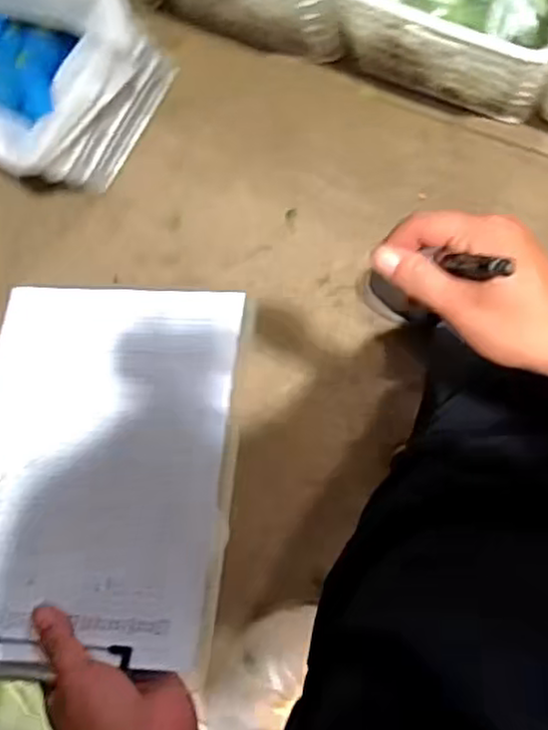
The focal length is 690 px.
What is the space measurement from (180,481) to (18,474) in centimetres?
13.0

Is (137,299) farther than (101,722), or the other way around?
(137,299)

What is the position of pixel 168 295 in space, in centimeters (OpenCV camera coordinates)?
(-8.9, -6.5, 61.7)

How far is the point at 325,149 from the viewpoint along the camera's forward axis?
4.521 feet

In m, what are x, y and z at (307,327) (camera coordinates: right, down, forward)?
(0.074, -0.083, 1.391)

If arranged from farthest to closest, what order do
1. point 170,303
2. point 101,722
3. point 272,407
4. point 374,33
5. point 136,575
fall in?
point 272,407 > point 374,33 > point 170,303 > point 136,575 > point 101,722

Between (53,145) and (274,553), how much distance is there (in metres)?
0.86

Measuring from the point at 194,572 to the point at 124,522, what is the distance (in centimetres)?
6.7

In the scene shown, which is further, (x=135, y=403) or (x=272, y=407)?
(x=272, y=407)

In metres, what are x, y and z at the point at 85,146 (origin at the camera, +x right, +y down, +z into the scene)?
(-0.344, -0.412, 1.290)

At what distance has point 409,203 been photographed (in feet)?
4.36

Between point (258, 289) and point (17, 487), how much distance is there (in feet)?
2.90

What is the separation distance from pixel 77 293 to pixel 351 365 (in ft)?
2.71

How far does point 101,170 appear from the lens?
1.36 meters

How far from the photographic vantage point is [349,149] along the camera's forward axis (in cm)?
136.3

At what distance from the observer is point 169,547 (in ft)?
1.79

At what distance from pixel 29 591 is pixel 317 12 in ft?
3.29

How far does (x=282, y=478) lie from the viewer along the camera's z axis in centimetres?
139.5

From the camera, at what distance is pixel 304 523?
4.523ft

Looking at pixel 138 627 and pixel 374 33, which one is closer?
pixel 138 627

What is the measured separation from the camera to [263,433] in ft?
4.53

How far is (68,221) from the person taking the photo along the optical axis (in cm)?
149.5

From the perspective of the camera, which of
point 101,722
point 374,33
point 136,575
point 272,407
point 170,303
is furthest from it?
point 272,407
